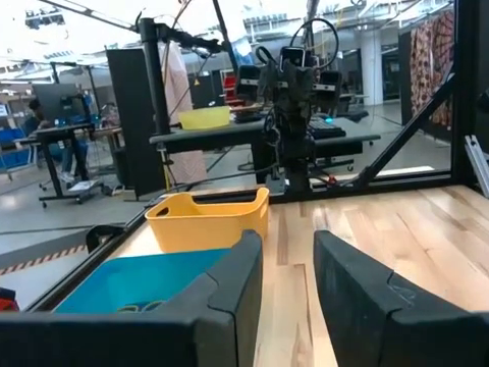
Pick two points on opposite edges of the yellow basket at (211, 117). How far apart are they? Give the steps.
True size ≈ 18.9 cm
Edges: (180, 121), (229, 116)
Size in pixels = √((229 - 180)² + (121 - 116)²) = 49 px
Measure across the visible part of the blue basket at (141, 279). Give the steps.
True size ≈ 6.4 cm
Edges: (137, 257), (147, 302)
Size in pixels = √((147 - 137)² + (302 - 257)²) = 46 px
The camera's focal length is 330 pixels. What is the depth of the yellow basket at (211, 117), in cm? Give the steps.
Distance from the camera = focal length × true size / size in pixels = 330 × 18.9 / 49 = 127.3 cm
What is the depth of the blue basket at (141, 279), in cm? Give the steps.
Distance from the camera = focal length × true size / size in pixels = 330 × 6.4 / 46 = 45.9 cm
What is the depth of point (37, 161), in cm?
550.7
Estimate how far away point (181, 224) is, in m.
0.528
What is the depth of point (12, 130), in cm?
499.1
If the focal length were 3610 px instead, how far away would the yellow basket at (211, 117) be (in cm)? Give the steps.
Distance from the camera = focal length × true size / size in pixels = 3610 × 18.9 / 49 = 1392.4 cm
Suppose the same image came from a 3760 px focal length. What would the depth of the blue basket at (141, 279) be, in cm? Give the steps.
Distance from the camera = focal length × true size / size in pixels = 3760 × 6.4 / 46 = 523.1 cm
